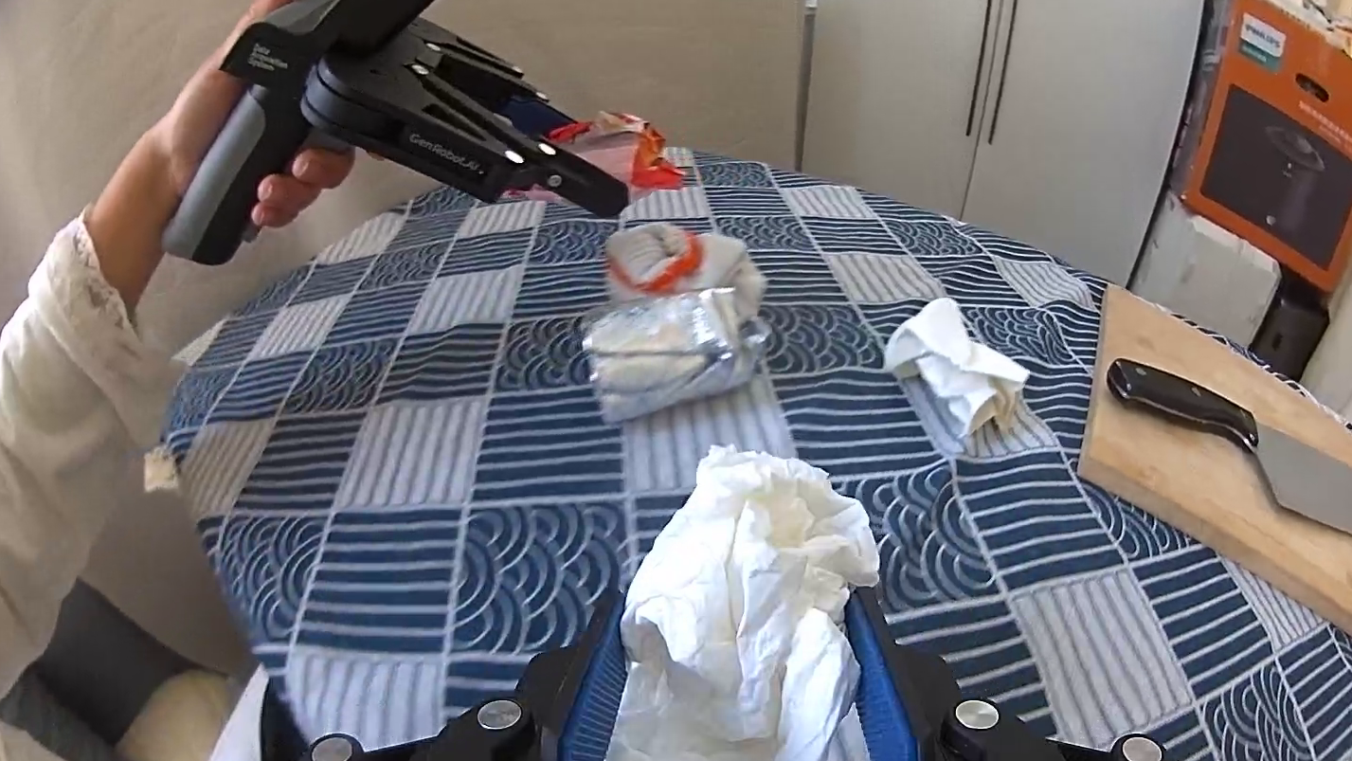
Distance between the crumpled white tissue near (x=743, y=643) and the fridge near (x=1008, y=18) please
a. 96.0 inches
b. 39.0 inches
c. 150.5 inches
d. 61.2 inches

d. 61.2 inches

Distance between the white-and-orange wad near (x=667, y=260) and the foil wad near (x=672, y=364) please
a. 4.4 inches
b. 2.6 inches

b. 2.6 inches

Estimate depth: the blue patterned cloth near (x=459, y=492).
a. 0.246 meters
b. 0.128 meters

a. 0.246 meters

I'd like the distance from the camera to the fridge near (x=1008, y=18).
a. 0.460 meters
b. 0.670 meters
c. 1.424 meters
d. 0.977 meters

d. 0.977 meters

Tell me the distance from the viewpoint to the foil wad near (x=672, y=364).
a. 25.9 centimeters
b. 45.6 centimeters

a. 25.9 centimeters

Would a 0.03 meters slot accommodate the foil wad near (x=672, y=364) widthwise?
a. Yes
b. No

b. No

